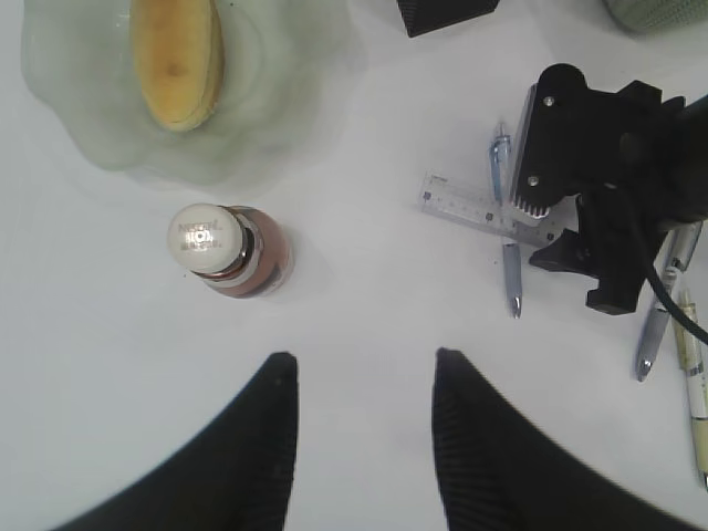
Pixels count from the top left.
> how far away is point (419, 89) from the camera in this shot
42.4 cm
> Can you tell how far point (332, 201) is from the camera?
41.5 cm
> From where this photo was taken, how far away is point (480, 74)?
42.6 cm
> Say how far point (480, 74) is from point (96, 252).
32.2 cm
